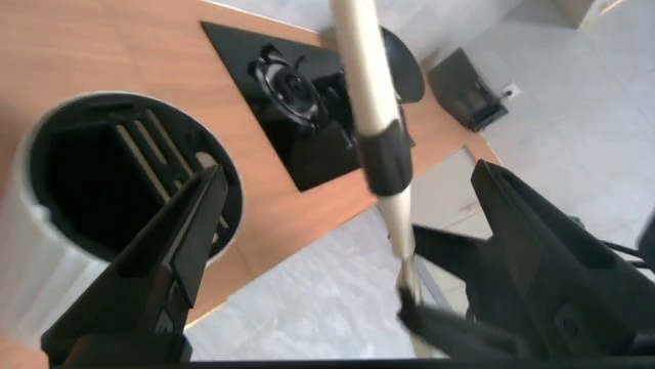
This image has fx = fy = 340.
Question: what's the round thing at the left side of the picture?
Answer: a white container with sticks inside

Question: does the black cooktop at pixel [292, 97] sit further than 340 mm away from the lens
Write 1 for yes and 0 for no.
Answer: 1

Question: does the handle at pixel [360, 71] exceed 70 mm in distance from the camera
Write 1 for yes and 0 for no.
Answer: 1

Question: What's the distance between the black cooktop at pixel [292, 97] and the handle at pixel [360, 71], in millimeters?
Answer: I'd say 706 mm.

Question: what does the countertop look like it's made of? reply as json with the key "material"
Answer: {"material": "wood"}

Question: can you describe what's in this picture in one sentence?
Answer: a gripper's view of a kitchen counter, with a light-coloured stick between its dark fingers, a white container holding some sticks on the left, and a black stove further back.

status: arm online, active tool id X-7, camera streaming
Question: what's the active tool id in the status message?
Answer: the active tool id is X-7.

